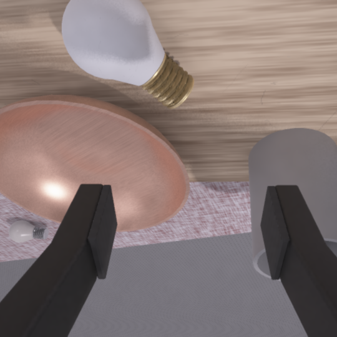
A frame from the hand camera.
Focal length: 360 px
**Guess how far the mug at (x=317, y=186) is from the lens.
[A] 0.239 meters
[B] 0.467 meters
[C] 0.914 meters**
[A] 0.239 meters

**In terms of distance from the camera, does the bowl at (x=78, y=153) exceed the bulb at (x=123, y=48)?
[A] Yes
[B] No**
[A] Yes

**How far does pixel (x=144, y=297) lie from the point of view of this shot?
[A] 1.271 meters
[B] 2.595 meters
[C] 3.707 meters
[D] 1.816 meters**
[B] 2.595 meters

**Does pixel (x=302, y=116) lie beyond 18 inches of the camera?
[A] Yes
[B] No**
[B] No

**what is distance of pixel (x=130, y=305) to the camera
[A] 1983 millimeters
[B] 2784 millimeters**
[B] 2784 millimeters

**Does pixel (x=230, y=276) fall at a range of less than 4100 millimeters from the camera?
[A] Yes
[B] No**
[A] Yes

